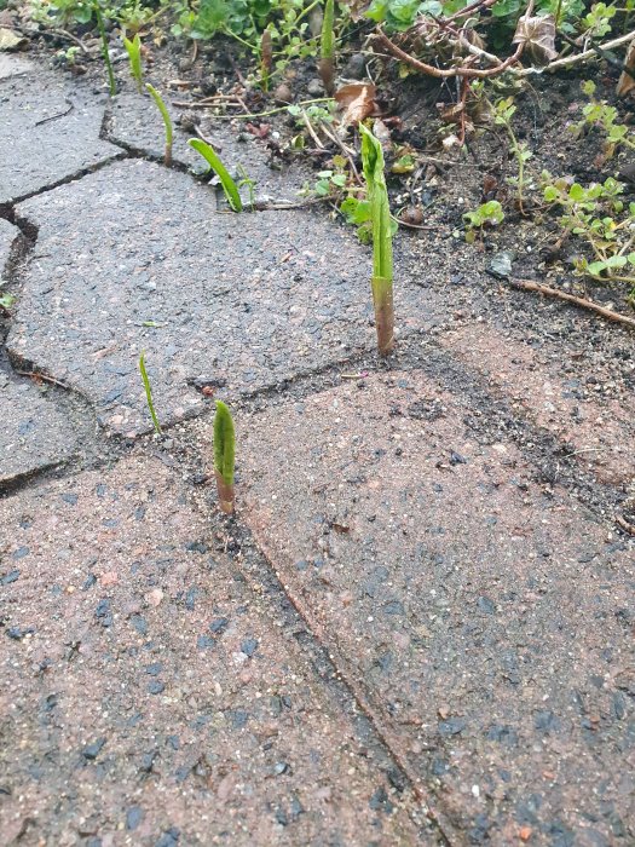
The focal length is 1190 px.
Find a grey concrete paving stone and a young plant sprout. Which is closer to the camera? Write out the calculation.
Grey concrete paving stone: at (185, 294), depth ≈ 67.8 cm
Young plant sprout: at (379, 240), depth ≈ 59.3 cm
Depths: 59.3 < 67.8
Answer: young plant sprout
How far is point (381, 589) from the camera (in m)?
0.530
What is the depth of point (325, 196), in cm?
74.0
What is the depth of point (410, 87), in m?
0.796
